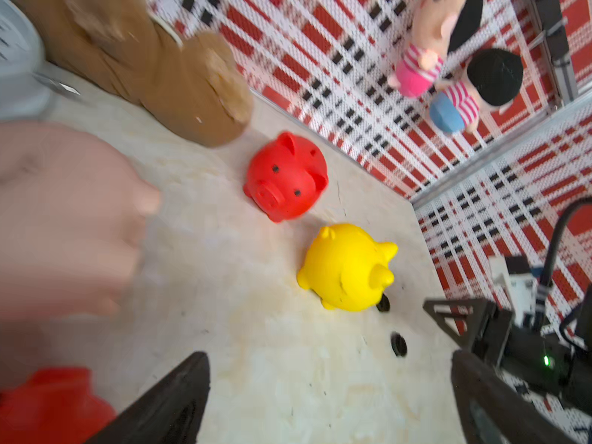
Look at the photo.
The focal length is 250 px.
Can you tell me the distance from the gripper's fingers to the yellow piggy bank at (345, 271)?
around 8.3 inches
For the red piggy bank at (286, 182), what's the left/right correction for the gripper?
left: 2.0 inches
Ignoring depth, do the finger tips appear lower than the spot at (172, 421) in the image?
no
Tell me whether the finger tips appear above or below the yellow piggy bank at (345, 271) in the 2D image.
below
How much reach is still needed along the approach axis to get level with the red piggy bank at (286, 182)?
around 9.0 inches
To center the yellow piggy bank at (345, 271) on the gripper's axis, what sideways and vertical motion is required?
right: 0.8 inches, then down: 3.9 inches
